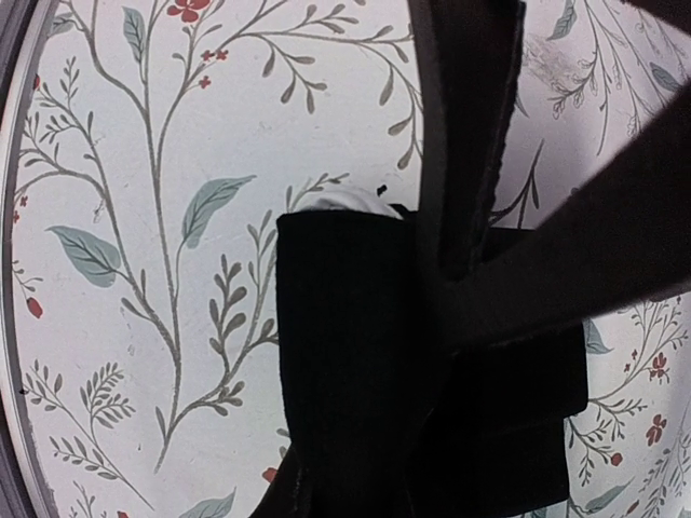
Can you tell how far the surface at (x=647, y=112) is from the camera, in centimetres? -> 12.0 centimetres.
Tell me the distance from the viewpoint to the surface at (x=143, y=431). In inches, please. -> 4.0 inches.
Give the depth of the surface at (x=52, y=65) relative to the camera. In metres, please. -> 0.096 metres.
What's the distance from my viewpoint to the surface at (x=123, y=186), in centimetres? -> 10.0 centimetres.
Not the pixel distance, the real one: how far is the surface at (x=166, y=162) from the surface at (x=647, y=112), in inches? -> 7.7 inches.
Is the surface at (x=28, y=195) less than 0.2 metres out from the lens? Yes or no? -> Yes.
